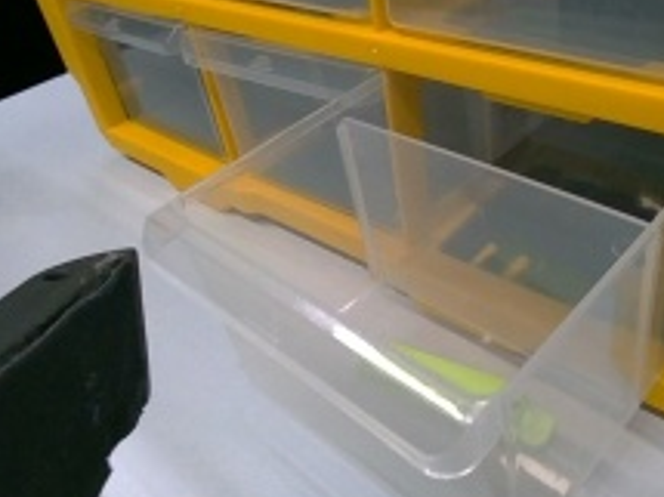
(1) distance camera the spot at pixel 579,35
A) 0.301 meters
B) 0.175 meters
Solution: B
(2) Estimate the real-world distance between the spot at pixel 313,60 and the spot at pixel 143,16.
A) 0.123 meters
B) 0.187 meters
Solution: A
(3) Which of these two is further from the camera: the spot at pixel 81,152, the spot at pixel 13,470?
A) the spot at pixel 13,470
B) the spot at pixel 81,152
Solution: B
